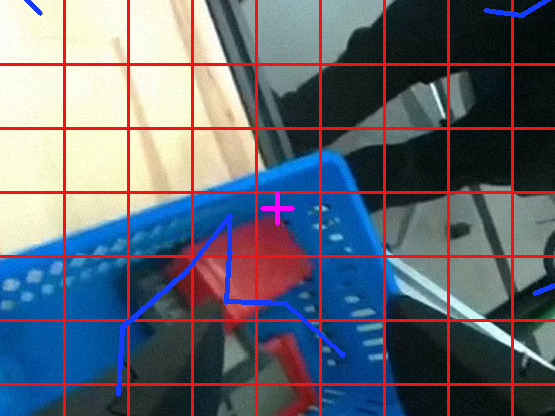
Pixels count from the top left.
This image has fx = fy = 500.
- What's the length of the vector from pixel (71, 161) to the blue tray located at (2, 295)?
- around 8.0 cm
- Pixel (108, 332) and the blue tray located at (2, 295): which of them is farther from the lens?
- pixel (108, 332)
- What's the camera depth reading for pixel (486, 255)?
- around 168.2 cm
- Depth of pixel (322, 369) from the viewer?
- around 23.5 cm
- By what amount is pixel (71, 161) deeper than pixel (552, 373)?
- around 14.3 cm
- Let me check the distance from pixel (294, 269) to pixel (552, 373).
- around 15.5 cm
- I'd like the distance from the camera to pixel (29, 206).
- around 19.7 cm
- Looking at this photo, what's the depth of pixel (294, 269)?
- around 22.1 cm
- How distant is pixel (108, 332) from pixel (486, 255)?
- around 167.5 cm
